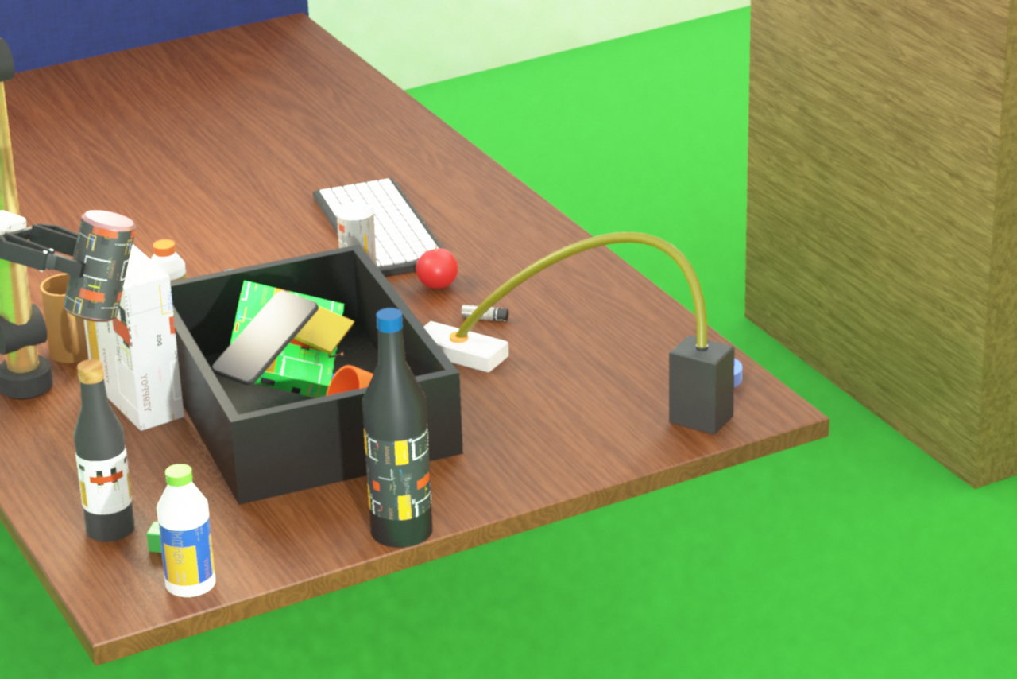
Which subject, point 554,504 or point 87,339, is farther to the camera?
point 87,339

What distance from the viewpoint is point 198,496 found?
2.911 m

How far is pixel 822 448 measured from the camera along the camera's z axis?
4.550m

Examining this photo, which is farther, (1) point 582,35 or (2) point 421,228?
(1) point 582,35

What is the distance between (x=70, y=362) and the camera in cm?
345.9

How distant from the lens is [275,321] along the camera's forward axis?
129.07 inches

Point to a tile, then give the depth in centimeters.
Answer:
[324,330], 331.9 centimeters

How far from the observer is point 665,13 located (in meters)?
6.376

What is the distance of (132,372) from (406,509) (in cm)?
47.3

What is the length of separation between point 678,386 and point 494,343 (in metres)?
0.307

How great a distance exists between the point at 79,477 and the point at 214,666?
1046 mm

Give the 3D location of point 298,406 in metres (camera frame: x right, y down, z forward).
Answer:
(-0.261, 0.083, 3.096)

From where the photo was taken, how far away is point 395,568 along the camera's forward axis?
3.031 metres

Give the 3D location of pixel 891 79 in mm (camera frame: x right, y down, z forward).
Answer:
(662, -450, 4322)

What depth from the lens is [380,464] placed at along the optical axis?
2.977 metres

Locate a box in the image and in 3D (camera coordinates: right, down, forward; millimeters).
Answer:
[141,347], at (-477, 11, 3239)

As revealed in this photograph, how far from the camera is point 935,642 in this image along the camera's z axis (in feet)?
13.180

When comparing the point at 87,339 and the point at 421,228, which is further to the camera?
the point at 421,228

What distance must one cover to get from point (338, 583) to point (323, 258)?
2.024ft
